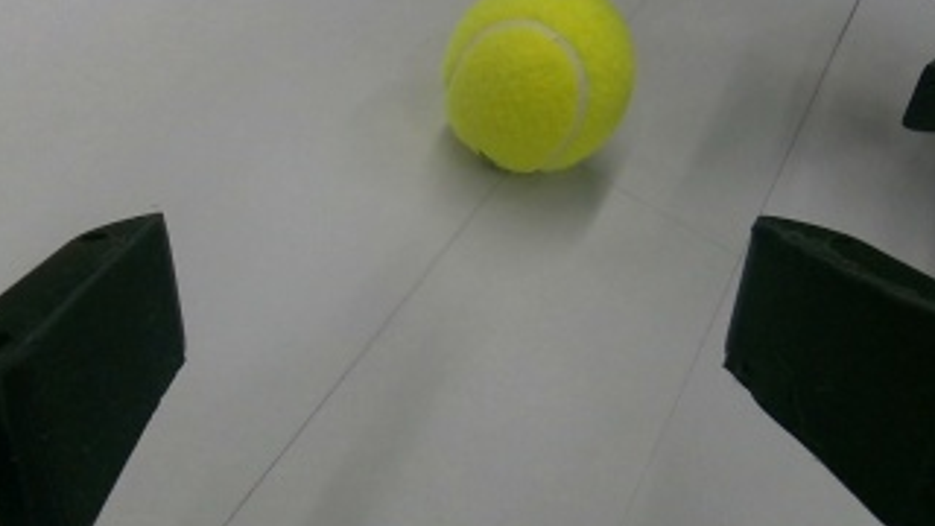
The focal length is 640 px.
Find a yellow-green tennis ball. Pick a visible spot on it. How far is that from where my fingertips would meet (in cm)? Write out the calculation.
Where the fingertips would meet: pixel (443, 273), depth ≈ 10.8 cm
Yellow-green tennis ball: pixel (536, 74), depth ≈ 19.7 cm
Forward = object depth - fingertip depth = 19.7 - 10.8 = 8.9 cm
Right of the fingertips ≈ 3.3 cm
Down from the fingertips ≈ -6.6 cm
Straight-line distance = sqrt(forward^2 + right^2 + down^2) = sqrt(8.9^2 + 3.3^2 + (-6.6)^2) = 11.6 cm
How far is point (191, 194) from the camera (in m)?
0.221
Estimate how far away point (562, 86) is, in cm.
19.8
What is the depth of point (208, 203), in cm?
22.0
